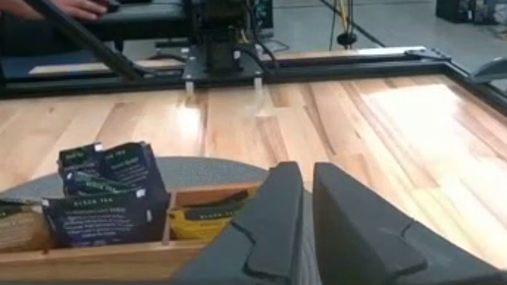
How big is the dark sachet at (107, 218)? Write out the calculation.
True size: about 6.6 cm
Edges: (49, 225), (151, 214)
Size in pixels = sqrt((151 - 49)^2 + (225 - 214)^2) = 103 px
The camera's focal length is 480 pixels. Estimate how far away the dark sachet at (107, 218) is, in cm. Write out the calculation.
Distance = focal length * true size / size in pixels = 480 * 6.6 / 103 = 30.8 cm
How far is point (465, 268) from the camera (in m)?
0.061
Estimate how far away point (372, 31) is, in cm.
477.4
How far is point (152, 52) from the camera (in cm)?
101.4
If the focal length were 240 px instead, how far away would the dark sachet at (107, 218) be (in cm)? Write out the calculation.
Distance = focal length * true size / size in pixels = 240 * 6.6 / 103 = 15.4 cm
